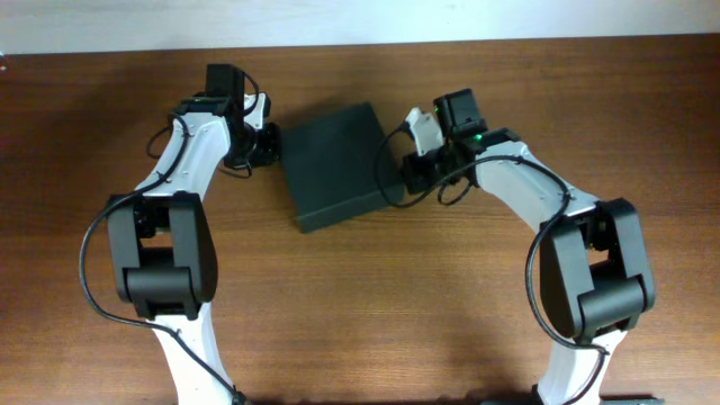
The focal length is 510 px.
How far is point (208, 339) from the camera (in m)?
0.626
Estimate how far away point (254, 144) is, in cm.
82.9
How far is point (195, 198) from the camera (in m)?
0.525
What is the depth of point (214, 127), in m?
0.651
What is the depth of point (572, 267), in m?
0.494
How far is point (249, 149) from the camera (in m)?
0.821
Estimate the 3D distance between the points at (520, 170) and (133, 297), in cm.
45.3
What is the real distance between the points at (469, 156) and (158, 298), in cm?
41.9
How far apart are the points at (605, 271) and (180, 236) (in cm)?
43.2
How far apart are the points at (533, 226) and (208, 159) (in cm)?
39.2
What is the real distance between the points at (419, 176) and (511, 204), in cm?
22.9
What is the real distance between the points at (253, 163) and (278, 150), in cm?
5.0
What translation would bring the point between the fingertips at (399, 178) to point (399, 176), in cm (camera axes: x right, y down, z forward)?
-0.1, -0.4, -0.9
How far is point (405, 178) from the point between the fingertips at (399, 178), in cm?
1.5
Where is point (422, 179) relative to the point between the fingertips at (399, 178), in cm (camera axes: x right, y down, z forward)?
2.9, 0.7, -10.0
